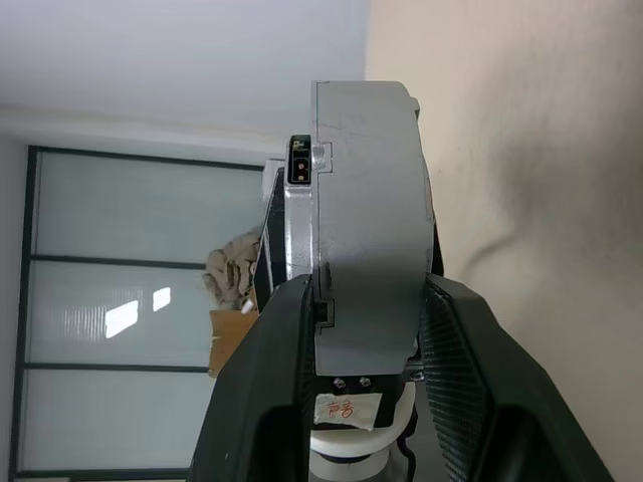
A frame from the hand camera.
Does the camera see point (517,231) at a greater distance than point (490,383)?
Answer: yes
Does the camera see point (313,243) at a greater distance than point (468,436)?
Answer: yes
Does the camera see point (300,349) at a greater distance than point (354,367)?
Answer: no
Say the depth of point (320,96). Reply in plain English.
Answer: Point (320,96) has a depth from the camera of 103 mm.
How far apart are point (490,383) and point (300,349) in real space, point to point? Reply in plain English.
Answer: A string stretched from point (490,383) to point (300,349) would measure 31 mm.
